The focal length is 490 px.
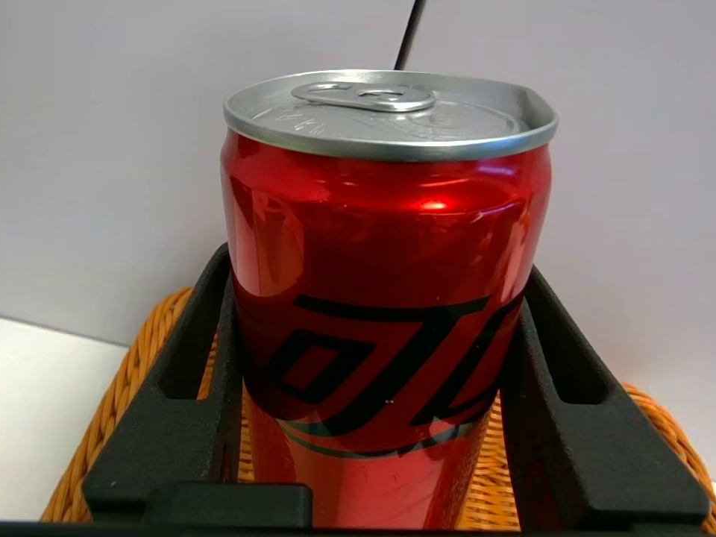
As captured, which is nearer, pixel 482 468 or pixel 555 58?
pixel 555 58

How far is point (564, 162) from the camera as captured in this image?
0.673 feet

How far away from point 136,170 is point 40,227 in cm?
7.8

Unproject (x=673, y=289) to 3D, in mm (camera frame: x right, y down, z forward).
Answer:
(156, 11, 251)

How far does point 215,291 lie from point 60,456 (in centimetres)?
22.6

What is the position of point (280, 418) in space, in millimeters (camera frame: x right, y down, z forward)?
(-16, 32, 101)

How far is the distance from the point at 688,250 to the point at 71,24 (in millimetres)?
281

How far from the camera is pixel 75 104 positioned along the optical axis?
0.200 metres

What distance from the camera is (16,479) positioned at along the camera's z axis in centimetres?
24.6

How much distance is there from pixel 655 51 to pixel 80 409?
33.5 centimetres

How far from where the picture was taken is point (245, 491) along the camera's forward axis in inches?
2.48

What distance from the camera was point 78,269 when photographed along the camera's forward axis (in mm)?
271

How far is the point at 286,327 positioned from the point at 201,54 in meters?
0.142

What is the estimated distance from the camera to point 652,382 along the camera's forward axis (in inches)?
11.95

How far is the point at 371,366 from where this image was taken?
8.7cm

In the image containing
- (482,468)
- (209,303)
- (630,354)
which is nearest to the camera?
(209,303)

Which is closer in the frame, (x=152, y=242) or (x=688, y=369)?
(x=152, y=242)

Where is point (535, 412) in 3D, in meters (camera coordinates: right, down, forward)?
(0.032, 0.026, 0.089)

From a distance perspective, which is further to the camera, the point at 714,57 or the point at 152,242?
the point at 152,242

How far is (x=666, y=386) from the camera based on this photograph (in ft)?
1.004

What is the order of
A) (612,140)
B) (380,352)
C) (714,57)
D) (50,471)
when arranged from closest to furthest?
1. (380,352)
2. (714,57)
3. (612,140)
4. (50,471)

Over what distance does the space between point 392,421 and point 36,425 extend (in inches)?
10.66

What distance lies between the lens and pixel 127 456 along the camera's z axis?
6.9 centimetres
